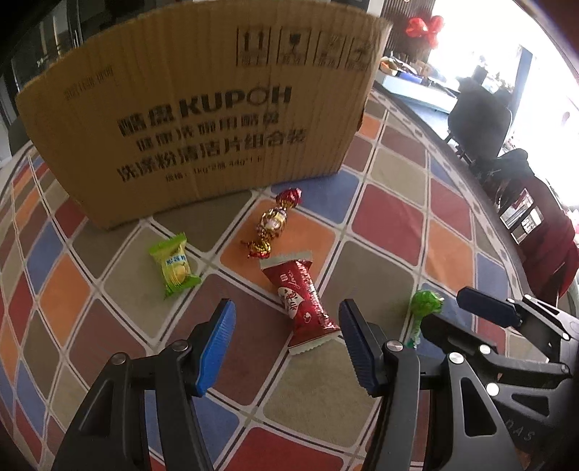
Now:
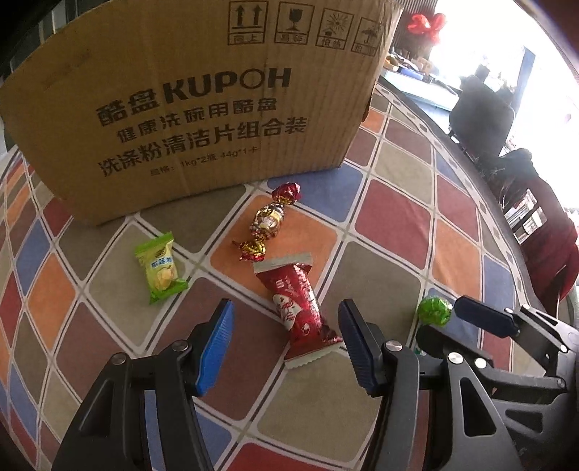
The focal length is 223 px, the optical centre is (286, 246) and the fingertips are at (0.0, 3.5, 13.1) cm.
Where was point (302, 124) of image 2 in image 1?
[302, 135]
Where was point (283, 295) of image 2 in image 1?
[287, 287]
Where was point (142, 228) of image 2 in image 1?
[155, 229]
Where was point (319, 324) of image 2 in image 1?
[319, 313]
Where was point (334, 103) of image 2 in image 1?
[331, 116]
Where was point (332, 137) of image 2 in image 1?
[330, 147]
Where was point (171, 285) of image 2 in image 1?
[185, 280]
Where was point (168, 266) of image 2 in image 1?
[182, 263]
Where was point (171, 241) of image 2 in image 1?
[184, 241]
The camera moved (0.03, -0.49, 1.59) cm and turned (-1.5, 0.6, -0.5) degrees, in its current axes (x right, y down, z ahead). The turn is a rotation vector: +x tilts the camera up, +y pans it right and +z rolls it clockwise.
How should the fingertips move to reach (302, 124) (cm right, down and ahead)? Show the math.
Same point in image 1: (302, 135)
Lens distortion: too large to triangulate
Depth ≈ 12.7 cm
Right of the camera ≈ 1.0 cm
Down from the camera ≈ -7.8 cm
Offset = (right, down, depth) - fingertips = (1.0, -7.8, 12.7) - (0.0, 3.5, 13.1) = (1.0, -11.3, -0.4) cm
Between the fingers? no
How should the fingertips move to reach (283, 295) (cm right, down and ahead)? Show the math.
Same point in image 1: (287, 287)
Lens distortion: small
Without the rotation = (287, 287) rotated by (1.5, -0.6, 0.5) degrees = (284, 281)
Disparity in y = 281 - 295 = -14 px
Pixels from centre = 281 - 246 = 35 px
Depth = (focal length * move down - pixels from centre * move ahead) / disparity = (223 * (-0.49) - 35 * 1.59) / (-14) = (-109.27 - 55.65) / (-14) = -164.92 / (-14) = 11.8 cm
Right of the camera = (x - centre x) * depth / focal length = (283 - 286) * 11.8 / 223 = -0.2 cm
Down from the camera = (y - centre y) * depth / focal length = (295 - 246) * 11.8 / 223 = 2.6 cm
Offset = (right, down, depth) - fingertips = (-0.2, 2.6, 11.8) - (0.0, 3.5, 13.1) = (-0.2, -0.9, -1.3) cm
Between the fingers? maybe
